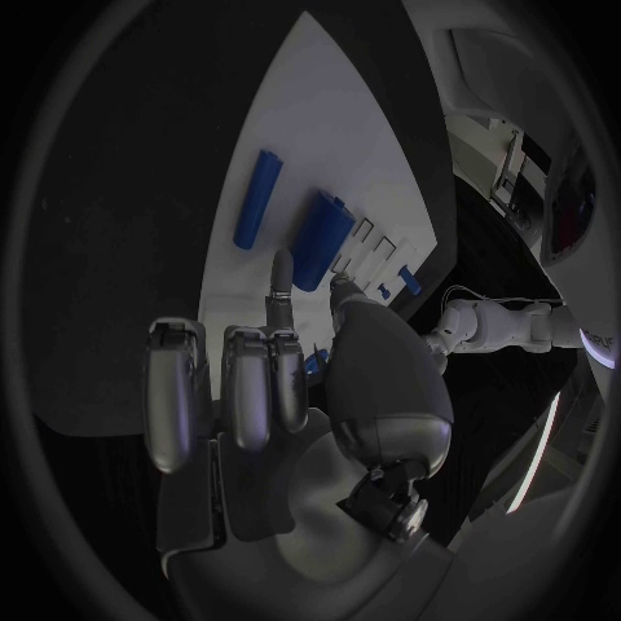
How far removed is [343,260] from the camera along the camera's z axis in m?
0.174

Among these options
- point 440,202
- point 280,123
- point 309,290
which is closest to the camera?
point 280,123

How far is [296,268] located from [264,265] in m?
0.030

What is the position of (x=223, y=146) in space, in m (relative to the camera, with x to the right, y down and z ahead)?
(-0.046, -0.073, 0.074)

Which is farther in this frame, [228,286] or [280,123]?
[228,286]

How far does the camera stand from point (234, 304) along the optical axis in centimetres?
14.4

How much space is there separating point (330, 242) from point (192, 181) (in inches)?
3.75

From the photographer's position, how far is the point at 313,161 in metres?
0.102

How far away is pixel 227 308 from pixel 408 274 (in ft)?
0.888

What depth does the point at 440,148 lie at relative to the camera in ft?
0.454

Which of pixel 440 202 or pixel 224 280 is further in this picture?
pixel 440 202

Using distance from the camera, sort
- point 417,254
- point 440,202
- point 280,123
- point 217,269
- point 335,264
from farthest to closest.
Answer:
point 417,254 > point 440,202 > point 335,264 > point 217,269 > point 280,123

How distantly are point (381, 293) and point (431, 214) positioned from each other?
0.457 ft

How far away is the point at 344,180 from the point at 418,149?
3.99 inches

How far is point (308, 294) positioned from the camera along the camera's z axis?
20.1 cm

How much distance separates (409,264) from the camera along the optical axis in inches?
11.10

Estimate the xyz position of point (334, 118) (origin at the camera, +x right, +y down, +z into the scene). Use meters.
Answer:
(0.018, -0.100, 0.087)

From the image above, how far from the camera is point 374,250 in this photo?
0.175m

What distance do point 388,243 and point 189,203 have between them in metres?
0.188

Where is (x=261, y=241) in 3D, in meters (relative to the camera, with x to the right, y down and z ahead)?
(-0.033, -0.041, 0.125)

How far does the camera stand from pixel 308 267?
5.05 inches

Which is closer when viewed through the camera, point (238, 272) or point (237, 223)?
point (237, 223)

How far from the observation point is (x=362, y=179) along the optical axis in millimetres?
129
